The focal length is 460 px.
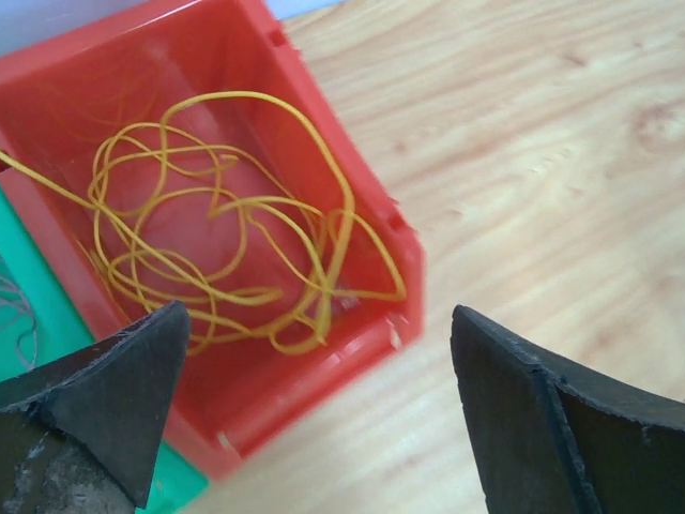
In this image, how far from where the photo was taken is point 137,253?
0.732 feet

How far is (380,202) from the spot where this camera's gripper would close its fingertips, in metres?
0.06

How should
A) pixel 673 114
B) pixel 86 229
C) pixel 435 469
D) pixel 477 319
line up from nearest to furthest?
1. pixel 477 319
2. pixel 86 229
3. pixel 435 469
4. pixel 673 114

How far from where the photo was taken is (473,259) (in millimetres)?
282

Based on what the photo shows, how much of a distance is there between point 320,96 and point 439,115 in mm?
126

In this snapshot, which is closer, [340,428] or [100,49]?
[100,49]

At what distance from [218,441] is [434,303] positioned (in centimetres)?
14.3

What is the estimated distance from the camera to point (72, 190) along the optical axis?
216mm

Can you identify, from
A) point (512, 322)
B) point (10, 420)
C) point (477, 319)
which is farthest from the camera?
point (512, 322)

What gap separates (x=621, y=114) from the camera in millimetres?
327

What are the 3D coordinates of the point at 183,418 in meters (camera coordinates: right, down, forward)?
(-0.060, 0.061, 0.171)

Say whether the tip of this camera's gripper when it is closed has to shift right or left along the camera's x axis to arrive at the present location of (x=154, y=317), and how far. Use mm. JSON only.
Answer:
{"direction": "left", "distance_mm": 43}

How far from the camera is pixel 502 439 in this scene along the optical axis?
0.358 feet

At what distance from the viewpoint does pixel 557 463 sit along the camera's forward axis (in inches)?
3.33

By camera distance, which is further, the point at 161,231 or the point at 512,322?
the point at 512,322

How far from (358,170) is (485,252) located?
131 mm

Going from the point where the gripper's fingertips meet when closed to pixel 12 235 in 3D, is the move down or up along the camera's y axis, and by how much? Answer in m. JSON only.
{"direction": "up", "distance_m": 0.026}

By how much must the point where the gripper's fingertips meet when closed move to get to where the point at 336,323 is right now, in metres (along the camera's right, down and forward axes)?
(0.005, 0.015, 0.084)

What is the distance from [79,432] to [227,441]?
0.12 metres

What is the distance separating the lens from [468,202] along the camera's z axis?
0.940ft

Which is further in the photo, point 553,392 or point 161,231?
point 161,231

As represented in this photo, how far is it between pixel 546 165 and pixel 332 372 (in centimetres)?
20.1

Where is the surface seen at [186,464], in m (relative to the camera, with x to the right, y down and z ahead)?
(-0.062, 0.083, 0.180)

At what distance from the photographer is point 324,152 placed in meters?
0.19

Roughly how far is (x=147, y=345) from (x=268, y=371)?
130 mm

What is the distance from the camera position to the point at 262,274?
246 mm

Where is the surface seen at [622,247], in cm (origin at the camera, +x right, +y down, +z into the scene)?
(18.4, -0.6, 31.2)
